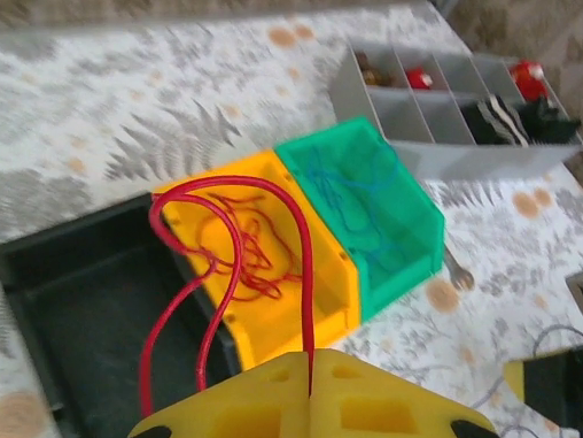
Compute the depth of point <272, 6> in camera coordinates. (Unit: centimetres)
67.6 cm
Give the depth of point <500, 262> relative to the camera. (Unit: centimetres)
54.0 cm
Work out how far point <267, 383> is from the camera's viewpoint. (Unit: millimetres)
78 mm
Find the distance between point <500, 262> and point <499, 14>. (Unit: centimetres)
47.7 cm
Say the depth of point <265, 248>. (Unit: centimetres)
45.1 cm
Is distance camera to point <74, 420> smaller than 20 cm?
no
